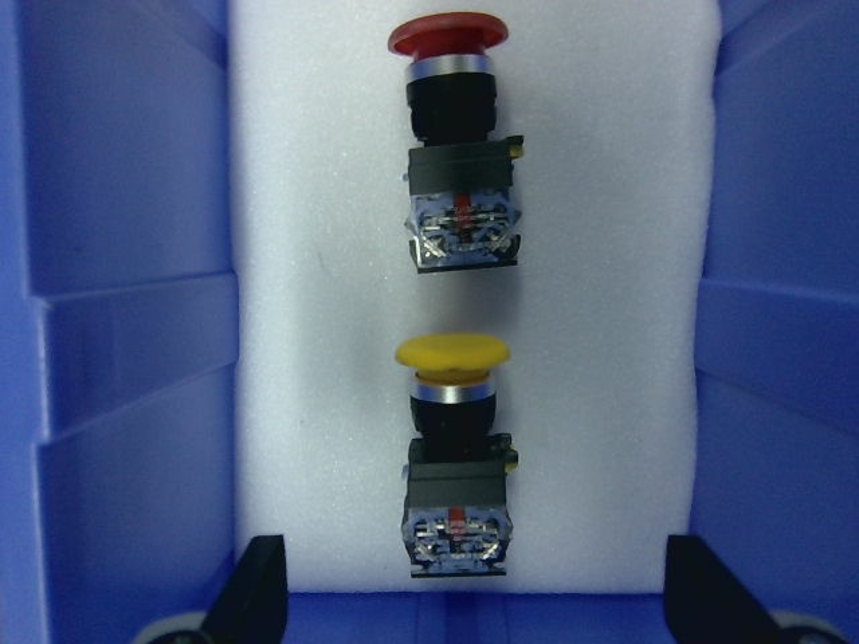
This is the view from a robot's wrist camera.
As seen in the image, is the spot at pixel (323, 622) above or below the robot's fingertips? In the image, the spot at pixel (323, 622) is below the robot's fingertips.
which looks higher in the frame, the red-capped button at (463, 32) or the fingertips In the frame, the red-capped button at (463, 32) appears higher than the fingertips.
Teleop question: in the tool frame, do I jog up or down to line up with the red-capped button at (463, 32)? The gripper should go up.
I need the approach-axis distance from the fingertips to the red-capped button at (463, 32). Looks like 0.043 m.
